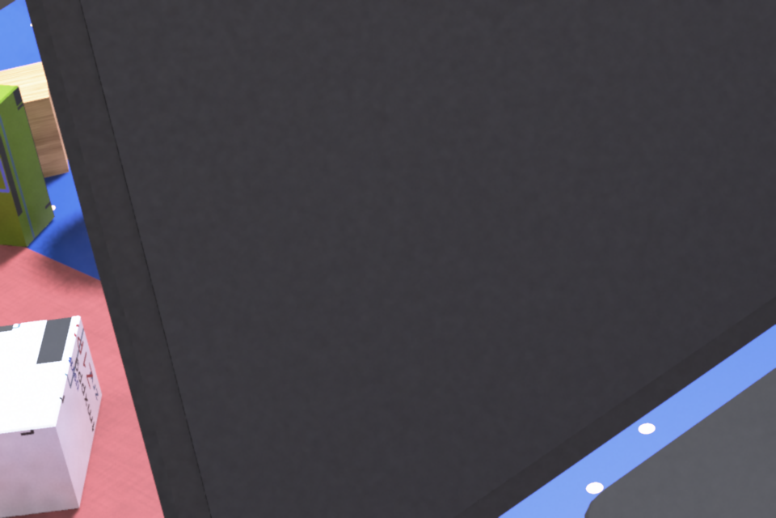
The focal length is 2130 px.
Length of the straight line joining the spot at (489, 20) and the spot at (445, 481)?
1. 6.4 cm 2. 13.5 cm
2.

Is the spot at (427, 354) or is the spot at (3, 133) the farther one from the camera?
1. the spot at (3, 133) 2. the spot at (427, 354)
1.

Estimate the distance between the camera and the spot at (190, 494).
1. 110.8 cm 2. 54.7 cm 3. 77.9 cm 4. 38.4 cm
2.

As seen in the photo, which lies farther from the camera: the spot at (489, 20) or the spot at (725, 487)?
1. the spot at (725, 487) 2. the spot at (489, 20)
1.

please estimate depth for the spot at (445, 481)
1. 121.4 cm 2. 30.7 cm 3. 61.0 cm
3.

